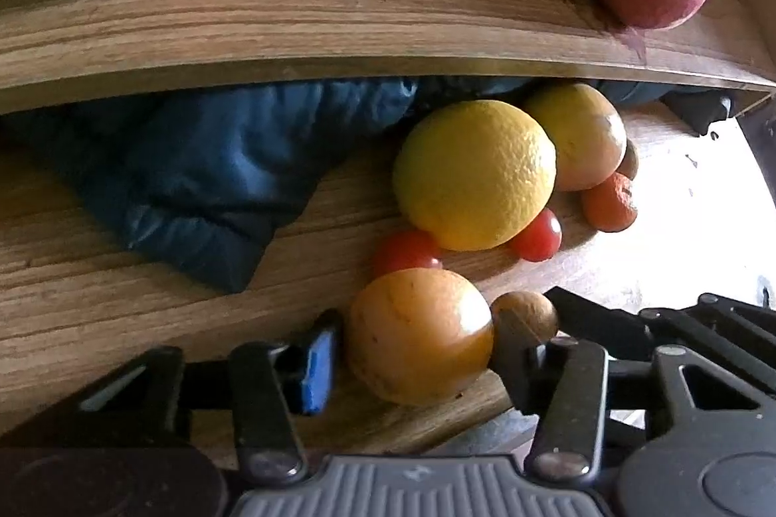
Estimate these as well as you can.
Seen from the camera, does reaching the orange located at (607, 204) from its left put the hand between the yellow lemon located at (474, 168) and the orange located at (607, 204)?
(1) yes
(2) no
-> (1)
Tap the orange located at (607, 204) on its side nearest the yellow lemon located at (474, 168). Does it scoot right or left as the camera sees it?
(1) right
(2) left
-> (1)
